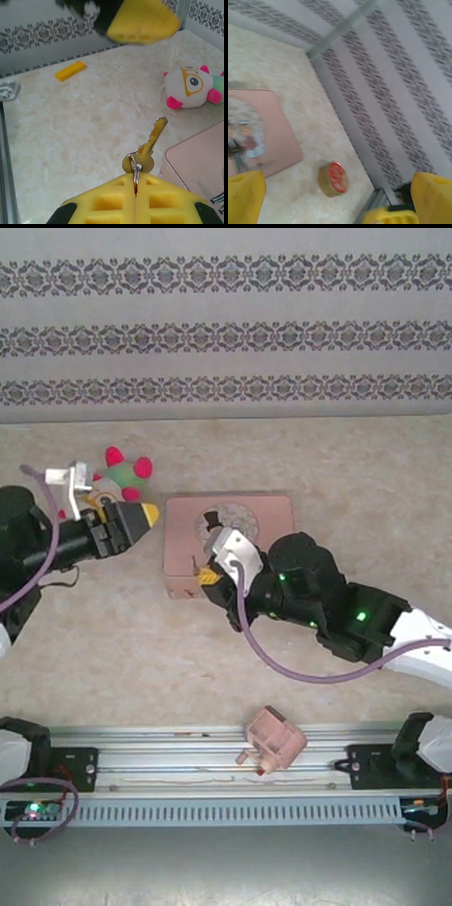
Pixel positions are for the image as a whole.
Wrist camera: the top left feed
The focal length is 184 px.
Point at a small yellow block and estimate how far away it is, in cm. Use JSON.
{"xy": [71, 70], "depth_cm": 54.0}
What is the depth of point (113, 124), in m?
0.432
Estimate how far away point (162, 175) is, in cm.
32.1
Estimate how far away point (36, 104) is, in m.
0.468
